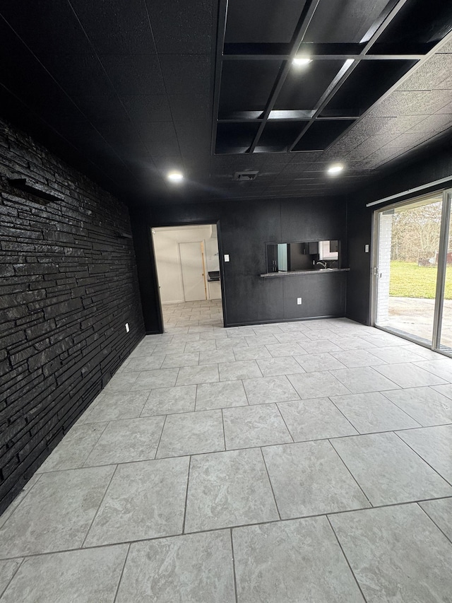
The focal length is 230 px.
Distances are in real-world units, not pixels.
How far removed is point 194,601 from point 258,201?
4883mm

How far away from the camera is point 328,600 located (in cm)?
93

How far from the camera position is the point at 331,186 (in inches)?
158

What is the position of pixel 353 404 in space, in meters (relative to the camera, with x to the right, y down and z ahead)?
(1.17, 0.95, 2.12)

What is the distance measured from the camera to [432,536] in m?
1.12

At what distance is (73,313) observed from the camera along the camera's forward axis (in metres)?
2.24

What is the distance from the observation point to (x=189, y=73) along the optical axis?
1.43 meters

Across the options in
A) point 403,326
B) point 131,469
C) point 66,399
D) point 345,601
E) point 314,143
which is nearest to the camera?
point 345,601

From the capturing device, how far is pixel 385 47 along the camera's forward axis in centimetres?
145

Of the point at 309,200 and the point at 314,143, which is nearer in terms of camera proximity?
the point at 314,143

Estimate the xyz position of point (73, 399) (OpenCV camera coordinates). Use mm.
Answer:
(-1402, 898, 2131)

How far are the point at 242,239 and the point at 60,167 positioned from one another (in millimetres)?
3088

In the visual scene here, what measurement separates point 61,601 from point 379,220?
17.0 ft

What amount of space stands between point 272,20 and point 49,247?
86.9 inches

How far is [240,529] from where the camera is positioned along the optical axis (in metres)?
1.20

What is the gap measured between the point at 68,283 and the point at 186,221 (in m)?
2.74

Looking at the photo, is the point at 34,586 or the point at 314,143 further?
the point at 314,143

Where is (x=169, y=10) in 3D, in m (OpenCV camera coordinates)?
(-0.26, -1.35, 1.07)

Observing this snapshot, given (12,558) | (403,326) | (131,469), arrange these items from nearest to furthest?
(12,558), (131,469), (403,326)

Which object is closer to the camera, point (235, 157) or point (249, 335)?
point (235, 157)

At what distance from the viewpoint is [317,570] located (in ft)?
3.37

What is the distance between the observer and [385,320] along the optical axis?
14.2ft

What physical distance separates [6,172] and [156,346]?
2.92 m
